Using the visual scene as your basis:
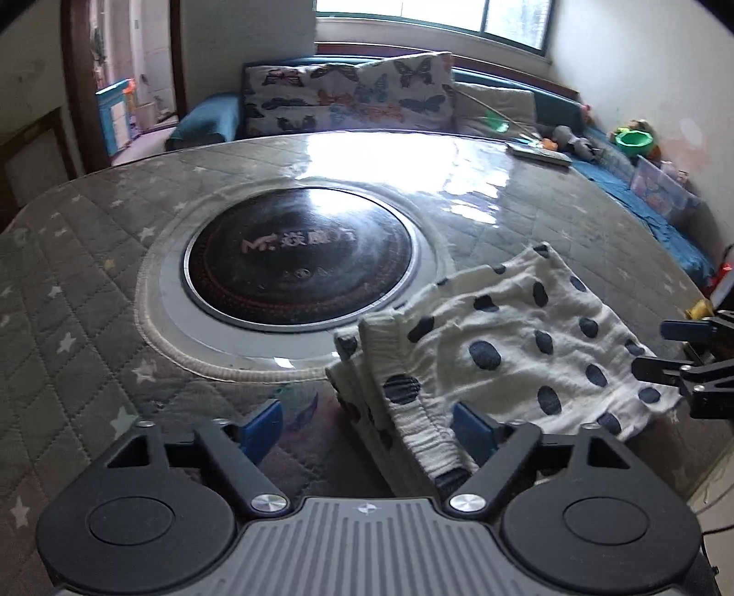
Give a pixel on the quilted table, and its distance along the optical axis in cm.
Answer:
(82,293), 27.0 cm

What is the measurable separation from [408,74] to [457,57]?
69.5 cm

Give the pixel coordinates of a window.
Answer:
[440,18]

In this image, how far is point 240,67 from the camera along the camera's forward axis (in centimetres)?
151.6

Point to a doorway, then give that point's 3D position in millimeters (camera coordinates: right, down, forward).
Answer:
(133, 92), at (-2705, -2681, 2554)

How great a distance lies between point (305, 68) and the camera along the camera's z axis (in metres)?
1.45

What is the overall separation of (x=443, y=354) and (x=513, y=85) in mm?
2462

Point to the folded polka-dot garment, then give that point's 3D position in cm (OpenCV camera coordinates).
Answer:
(509,348), at (8.8, 1.5, 20.0)

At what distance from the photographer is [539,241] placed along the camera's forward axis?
376 millimetres

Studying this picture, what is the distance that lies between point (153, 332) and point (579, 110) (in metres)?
2.98

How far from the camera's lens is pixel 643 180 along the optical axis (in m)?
1.47

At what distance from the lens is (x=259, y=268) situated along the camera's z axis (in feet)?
1.01

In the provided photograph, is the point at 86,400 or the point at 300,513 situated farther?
the point at 86,400

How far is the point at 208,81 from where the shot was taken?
1543 millimetres

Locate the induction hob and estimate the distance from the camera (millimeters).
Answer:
(298, 271), 310 millimeters

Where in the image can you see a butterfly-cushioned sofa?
[353, 106]

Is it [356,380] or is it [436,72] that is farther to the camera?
[436,72]

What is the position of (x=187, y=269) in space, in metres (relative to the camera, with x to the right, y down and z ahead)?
(-0.178, -0.054, 0.303)

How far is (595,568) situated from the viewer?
3.6 centimetres

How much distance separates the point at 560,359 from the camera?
8.11 inches

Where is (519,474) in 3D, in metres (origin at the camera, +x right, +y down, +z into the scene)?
(0.037, 0.037, 0.073)

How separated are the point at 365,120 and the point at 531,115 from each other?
1132 millimetres

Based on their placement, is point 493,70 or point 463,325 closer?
point 463,325
